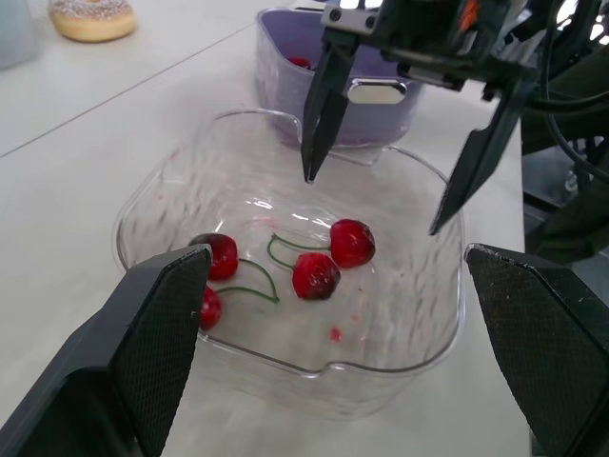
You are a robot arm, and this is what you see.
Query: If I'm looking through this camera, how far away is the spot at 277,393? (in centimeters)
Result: Roughly 18.9 centimeters.
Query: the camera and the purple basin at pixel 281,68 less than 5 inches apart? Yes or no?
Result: No.
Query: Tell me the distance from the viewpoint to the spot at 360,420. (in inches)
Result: Roughly 7.4 inches.
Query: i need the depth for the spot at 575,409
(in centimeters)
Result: Roughly 6.3 centimeters.
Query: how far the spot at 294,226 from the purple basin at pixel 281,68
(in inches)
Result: Roughly 5.0 inches.
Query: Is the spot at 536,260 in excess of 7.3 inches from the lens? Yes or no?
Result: No.
